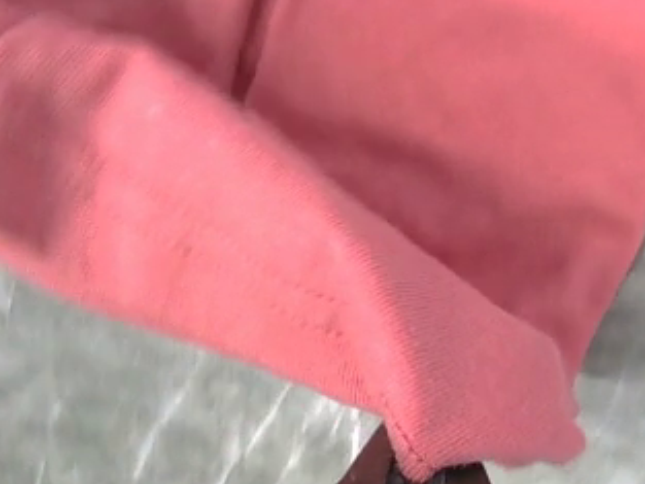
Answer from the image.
In this image, the depth of the spot at x=40, y=369 is roughly 30cm.
The spot at x=365, y=7 is at a depth of 23cm.
The spot at x=472, y=66 lies at roughly 22cm from the camera.
In this image, the depth of the spot at x=178, y=44 is roughly 25cm.
